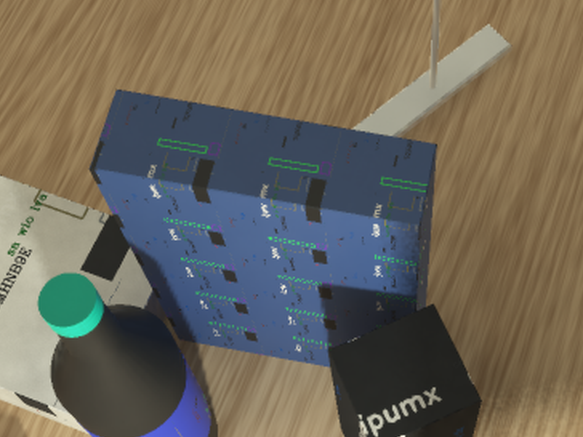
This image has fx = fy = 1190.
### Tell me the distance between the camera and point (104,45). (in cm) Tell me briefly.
105.6 centimeters or so.

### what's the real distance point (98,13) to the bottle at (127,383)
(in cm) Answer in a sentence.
They're about 46.2 centimeters apart.

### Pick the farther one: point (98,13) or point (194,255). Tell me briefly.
Looks like point (98,13).

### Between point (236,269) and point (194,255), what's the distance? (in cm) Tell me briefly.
2.8 centimeters

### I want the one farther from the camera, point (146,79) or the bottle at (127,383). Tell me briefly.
Point (146,79), by depth.

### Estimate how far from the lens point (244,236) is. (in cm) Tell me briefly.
About 70.6 centimeters from the camera.

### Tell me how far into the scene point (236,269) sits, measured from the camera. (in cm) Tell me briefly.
Roughly 76.3 centimeters.

